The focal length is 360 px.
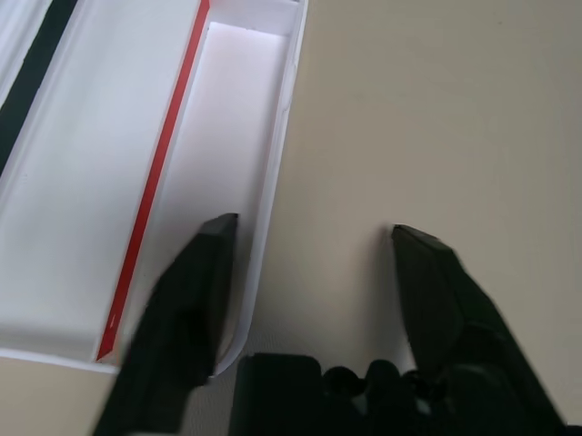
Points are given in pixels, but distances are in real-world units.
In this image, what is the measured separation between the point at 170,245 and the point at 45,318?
39 millimetres

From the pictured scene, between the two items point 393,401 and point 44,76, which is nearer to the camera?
point 393,401

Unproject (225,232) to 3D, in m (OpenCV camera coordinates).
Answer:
(-0.017, 0.003, 0.093)

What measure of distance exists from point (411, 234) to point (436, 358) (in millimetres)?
35

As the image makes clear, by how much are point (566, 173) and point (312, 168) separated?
0.328ft

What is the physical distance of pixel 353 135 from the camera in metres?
0.128

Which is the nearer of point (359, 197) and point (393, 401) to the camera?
point (393, 401)

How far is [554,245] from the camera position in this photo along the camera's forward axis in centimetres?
12.7

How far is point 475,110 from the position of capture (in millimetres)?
137

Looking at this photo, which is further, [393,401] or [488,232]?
[488,232]

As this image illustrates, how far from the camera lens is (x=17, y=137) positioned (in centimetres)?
10.9

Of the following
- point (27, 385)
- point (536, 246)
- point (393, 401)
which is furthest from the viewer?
point (536, 246)

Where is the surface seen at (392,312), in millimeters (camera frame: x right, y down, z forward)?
(32, 30, 114)

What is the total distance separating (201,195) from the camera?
122mm

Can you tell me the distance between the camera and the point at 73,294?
10.4 centimetres

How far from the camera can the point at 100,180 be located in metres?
0.109

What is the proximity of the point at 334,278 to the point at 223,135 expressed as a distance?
0.063 m

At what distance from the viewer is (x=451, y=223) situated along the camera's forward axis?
0.123 m

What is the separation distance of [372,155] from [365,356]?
0.220 feet

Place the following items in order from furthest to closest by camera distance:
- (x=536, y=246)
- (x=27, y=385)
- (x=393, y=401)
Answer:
(x=536, y=246), (x=27, y=385), (x=393, y=401)

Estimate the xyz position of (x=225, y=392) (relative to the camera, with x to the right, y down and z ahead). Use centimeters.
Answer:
(-1.9, 4.9, 10.1)

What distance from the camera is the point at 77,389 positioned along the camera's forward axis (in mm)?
98

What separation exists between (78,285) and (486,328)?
0.350 feet
